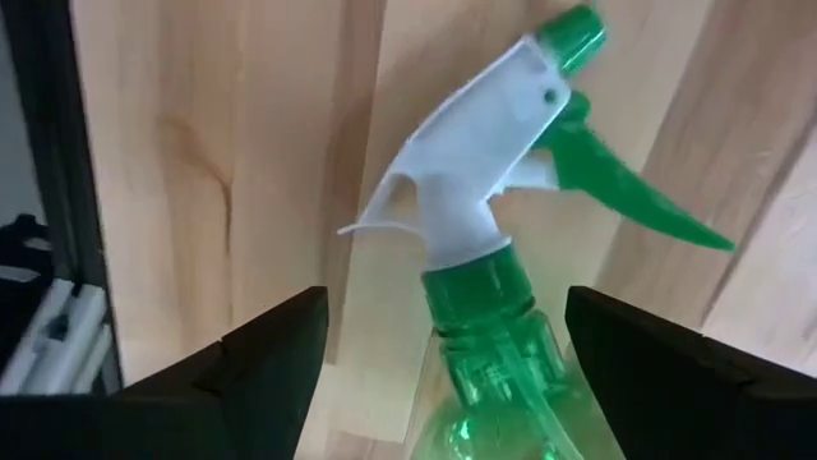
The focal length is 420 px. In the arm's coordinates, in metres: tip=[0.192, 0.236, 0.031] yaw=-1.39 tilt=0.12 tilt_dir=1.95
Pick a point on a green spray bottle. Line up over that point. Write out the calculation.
Green spray bottle: pixel (503, 345)
Where the gripper would land: (457, 285)
Gap right in the image ≈ 0.013 m
Gap up in the image ≈ -0.016 m
Image right, in the arm's axes = (cos(yaw), sin(yaw)) = (cos(-1.39), sin(-1.39)) = (0.180, -0.984)
Image up, in the arm's axes = (-sin(yaw), cos(yaw)) = (0.984, 0.180)
Move = gap right × image right + gap up × image up = 0.013 × (0.180, -0.984) + (-0.016) × (0.984, 0.180) = (-0.013, -0.016) m
Target = tip + move = (0.192, 0.236) + (-0.013, -0.016) = (0.179, 0.220) m
Distance to move = √((-0.013)² + (-0.016)²) = 0.021 m
Lined up before the move (within 0.02 m)? 0.021 ≥ 0.02, so no
